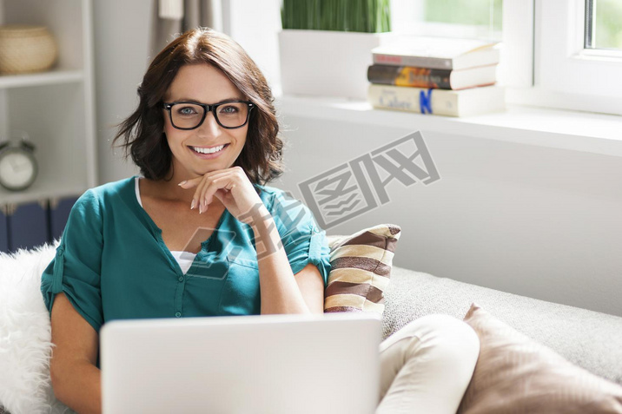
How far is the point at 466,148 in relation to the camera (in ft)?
6.71

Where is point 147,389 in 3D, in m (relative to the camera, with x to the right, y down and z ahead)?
(-0.22, 0.24, 1.02)

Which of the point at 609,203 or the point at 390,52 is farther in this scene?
the point at 390,52

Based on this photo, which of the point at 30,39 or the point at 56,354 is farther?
the point at 30,39

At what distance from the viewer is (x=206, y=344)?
3.29 ft

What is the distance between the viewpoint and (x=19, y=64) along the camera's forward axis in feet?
8.90

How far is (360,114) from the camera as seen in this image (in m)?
2.18

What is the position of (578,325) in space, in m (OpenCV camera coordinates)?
(0.54, 0.24, 1.55)

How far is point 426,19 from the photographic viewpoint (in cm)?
246

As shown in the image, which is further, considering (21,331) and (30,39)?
(30,39)

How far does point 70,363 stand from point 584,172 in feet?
4.05

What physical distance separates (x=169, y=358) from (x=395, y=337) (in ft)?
1.95

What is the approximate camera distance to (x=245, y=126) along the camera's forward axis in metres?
1.67

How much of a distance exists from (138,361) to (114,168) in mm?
2132

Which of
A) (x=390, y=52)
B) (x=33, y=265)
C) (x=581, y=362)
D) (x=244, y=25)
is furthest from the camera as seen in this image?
(x=244, y=25)

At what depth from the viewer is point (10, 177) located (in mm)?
2762

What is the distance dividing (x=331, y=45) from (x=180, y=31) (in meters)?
0.52

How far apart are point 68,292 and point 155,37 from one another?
1.21 meters

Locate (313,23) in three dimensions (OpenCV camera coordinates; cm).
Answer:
(1, -58, 242)

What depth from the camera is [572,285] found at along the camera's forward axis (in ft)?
6.23

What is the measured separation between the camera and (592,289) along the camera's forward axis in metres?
1.86

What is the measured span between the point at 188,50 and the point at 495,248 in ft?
3.12

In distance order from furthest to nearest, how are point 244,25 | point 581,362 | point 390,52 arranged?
1. point 244,25
2. point 390,52
3. point 581,362
